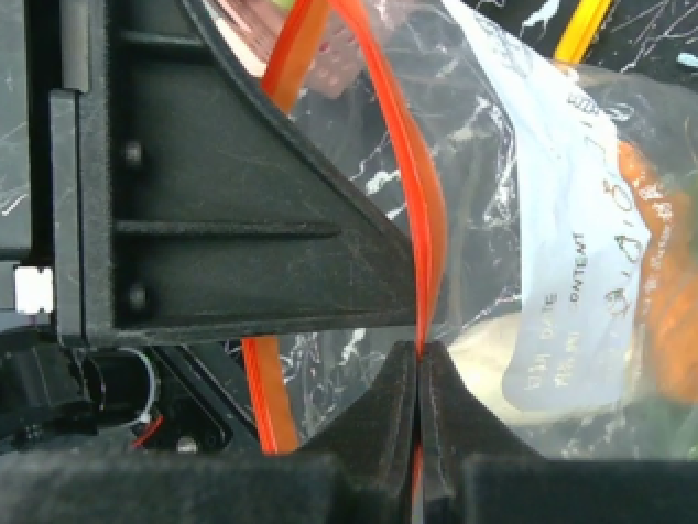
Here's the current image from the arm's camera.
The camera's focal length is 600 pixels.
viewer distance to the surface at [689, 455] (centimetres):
32.0
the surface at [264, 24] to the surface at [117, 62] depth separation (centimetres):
36.7
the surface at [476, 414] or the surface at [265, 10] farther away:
surface at [265, 10]
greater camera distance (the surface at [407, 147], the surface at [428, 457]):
surface at [407, 147]
